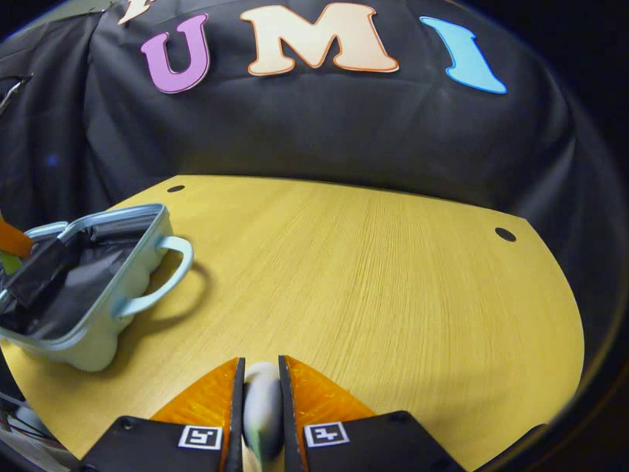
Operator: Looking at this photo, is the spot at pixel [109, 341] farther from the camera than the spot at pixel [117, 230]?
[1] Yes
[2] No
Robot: [2]
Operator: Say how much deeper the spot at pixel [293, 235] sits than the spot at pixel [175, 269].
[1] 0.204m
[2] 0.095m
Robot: [2]
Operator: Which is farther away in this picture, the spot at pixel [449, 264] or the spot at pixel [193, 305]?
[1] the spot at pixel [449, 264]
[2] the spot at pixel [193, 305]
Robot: [1]
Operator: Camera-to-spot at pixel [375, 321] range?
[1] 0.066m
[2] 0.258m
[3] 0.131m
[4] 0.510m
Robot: [2]
